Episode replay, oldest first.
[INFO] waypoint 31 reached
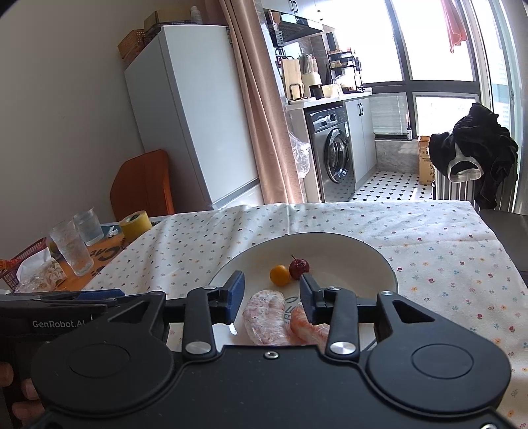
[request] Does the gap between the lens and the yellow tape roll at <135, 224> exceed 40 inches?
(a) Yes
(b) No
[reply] (b)
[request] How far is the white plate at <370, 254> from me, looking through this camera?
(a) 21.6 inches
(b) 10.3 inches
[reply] (b)
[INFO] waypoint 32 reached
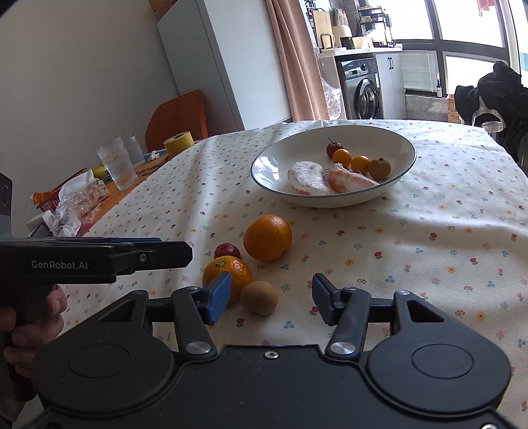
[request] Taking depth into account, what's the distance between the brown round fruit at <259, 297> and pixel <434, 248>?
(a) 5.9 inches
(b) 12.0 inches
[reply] (a)
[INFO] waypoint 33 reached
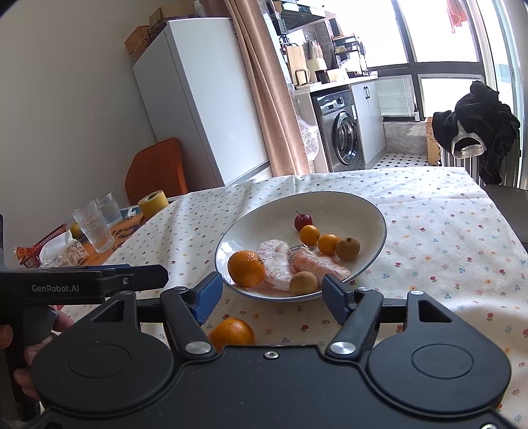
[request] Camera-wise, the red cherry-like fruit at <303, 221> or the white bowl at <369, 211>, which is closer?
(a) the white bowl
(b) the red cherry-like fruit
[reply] (a)
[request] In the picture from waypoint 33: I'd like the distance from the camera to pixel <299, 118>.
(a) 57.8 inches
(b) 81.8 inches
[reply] (a)
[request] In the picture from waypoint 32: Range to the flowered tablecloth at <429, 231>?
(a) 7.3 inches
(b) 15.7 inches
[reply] (a)
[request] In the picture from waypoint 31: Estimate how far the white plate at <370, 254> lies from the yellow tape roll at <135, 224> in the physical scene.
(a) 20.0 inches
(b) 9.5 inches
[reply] (a)
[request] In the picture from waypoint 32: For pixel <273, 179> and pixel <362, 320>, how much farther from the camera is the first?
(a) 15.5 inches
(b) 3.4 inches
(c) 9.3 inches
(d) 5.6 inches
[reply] (c)
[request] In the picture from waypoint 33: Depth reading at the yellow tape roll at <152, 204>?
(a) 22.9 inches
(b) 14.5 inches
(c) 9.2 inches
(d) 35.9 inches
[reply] (a)
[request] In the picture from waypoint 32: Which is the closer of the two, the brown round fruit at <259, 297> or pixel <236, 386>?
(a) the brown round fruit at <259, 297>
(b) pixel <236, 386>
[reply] (b)
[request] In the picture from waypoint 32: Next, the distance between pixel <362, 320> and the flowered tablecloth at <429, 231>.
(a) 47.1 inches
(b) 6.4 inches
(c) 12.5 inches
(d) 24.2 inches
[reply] (b)
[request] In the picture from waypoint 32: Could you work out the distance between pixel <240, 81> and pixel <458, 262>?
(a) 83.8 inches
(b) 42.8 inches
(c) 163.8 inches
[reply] (b)
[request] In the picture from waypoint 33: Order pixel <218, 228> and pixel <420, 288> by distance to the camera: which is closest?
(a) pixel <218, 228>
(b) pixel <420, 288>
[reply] (b)
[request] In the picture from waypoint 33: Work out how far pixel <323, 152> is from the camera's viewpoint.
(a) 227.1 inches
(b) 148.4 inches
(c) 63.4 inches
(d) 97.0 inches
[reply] (c)
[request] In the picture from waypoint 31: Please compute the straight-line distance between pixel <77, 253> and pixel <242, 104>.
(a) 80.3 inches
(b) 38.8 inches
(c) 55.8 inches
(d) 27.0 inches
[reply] (b)
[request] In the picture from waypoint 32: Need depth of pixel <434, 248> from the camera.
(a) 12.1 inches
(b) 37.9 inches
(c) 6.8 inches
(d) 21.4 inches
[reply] (c)
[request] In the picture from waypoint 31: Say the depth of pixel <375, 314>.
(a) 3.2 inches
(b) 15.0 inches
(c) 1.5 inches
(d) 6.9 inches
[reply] (a)
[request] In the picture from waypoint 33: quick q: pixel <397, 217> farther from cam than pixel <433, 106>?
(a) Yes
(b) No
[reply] (b)
